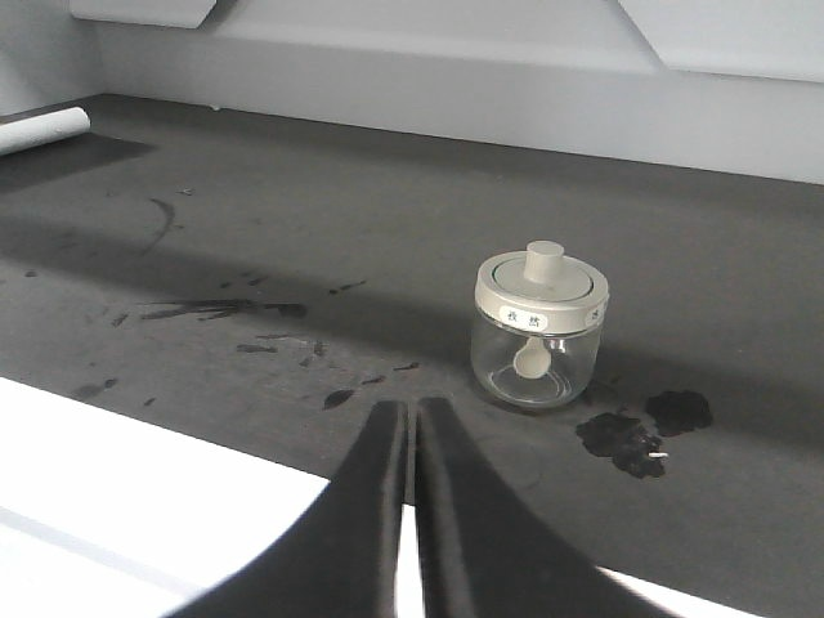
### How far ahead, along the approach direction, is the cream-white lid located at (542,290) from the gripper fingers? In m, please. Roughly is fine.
Approximately 0.25 m.

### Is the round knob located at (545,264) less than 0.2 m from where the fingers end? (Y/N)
N.

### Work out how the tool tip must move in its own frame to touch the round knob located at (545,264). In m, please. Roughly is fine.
0.08 m to the right, 0.05 m down, 0.26 m forward.

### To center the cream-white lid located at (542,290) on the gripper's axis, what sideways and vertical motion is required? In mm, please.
79 mm to the right, 66 mm down.

